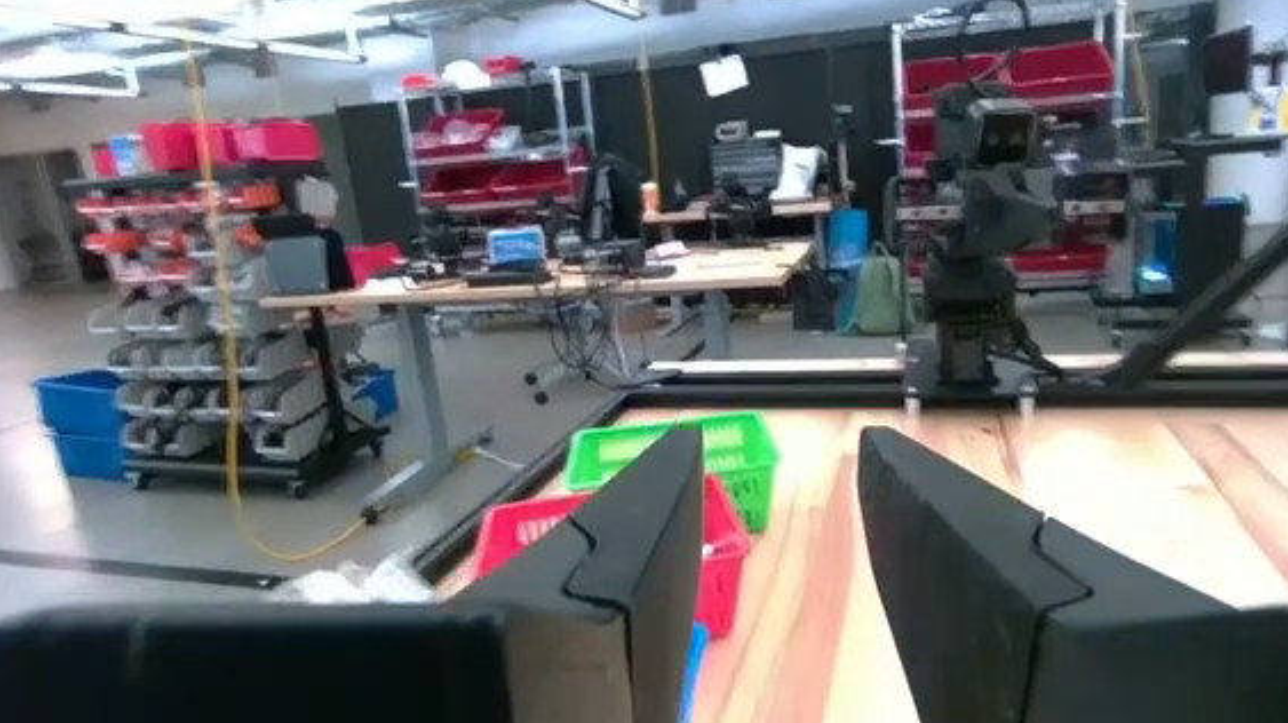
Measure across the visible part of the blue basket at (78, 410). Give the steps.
Real size ≈ 27.1 cm
Opposite edges: (78, 371), (78, 435)
Apparent size = 435 - 371 = 64 px
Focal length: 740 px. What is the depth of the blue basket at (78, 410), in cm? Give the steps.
Depth = focal length × real size / apparent size = 740 × 27.1 / 64 = 313.3 cm
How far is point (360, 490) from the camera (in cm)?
284.0
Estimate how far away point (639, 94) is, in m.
4.86
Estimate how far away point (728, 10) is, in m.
4.78
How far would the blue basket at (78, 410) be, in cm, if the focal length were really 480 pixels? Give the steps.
Depth = focal length × real size / apparent size = 480 × 27.1 / 64 = 203.2 cm
